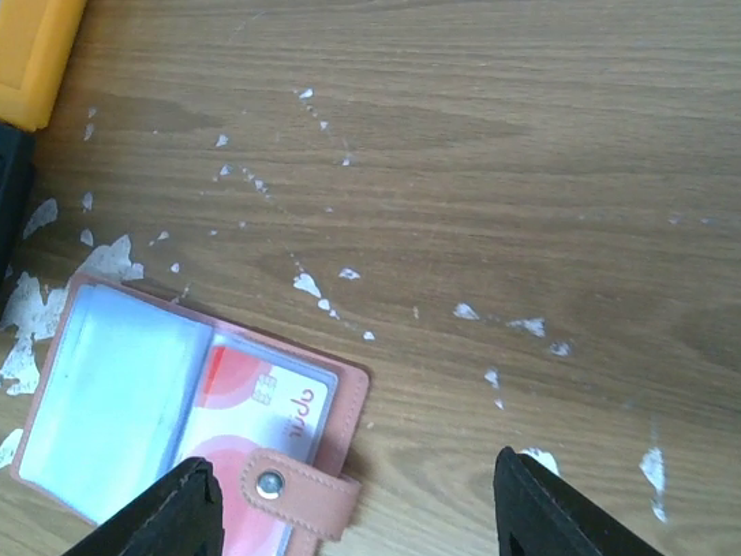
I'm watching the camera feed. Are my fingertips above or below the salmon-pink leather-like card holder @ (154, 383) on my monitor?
below
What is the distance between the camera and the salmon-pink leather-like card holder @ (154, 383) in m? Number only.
0.23
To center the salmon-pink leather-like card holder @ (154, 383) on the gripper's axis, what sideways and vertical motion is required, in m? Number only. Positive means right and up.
[-0.09, -0.06]
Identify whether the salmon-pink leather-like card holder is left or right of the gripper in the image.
left
